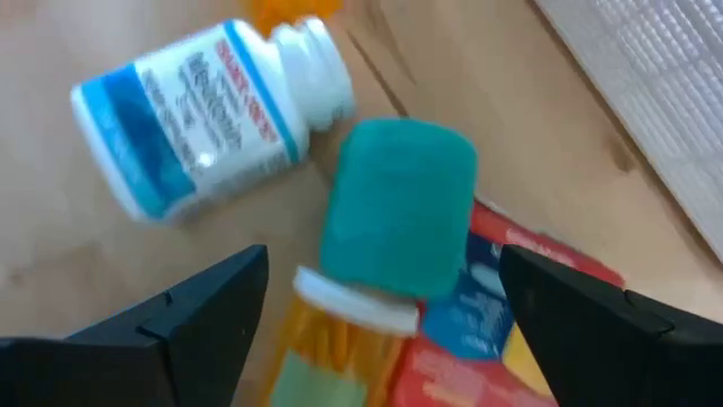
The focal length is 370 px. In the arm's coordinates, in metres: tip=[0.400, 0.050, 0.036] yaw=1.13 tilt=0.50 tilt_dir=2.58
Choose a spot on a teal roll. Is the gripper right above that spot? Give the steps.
Teal roll: at (398, 210)
Going straight down, the gripper lands at: (390, 266)
Gap right in the image ~ 0.003 m
Gap up in the image ~ 0.018 m
Image right, in the arm's axes = (cos(yaw), sin(yaw)) = (cos(1.13), sin(1.13)) = (0.427, 0.904)
Image up, in the arm's axes = (-sin(yaw), cos(yaw)) = (-0.904, 0.427)
Move = gap right * image right + gap up * image up = 0.003 * (0.427, 0.904) + 0.018 * (-0.904, 0.427) = (-0.015, 0.010) m
Goal = tip + move = (0.400, 0.050) + (-0.015, 0.010) = (0.385, 0.060) m
Distance to move = sqrt((-0.015)**2 + 0.010**2) = 0.018 m
Lined up (within 0.02 m)? 0.018 < 0.02, so yes
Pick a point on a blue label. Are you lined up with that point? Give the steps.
Blue label: at (201, 113)
Going straight down, the gripper lands at: (390, 266)
Gap right in the image ~ -0.061 m
Gap up in the image ~ 0.047 m
Image right, in the arm's axes = (cos(yaw), sin(yaw)) = (cos(1.13), sin(1.13)) = (0.427, 0.904)
Image up, in the arm's axes = (-sin(yaw), cos(yaw)) = (-0.904, 0.427)
Move = gap right * image right + gap up * image up = -0.061 * (0.427, 0.904) + 0.047 * (-0.904, 0.427) = (-0.069, -0.035) m
Goal = tip + move = (0.400, 0.050) + (-0.069, -0.035) = (0.331, 0.015) m
Distance to move = sqrt((-0.069)**2 + (-0.035)**2) = 0.077 m
Lined up (within 0.02 m)? 0.077 >= 0.02, so no
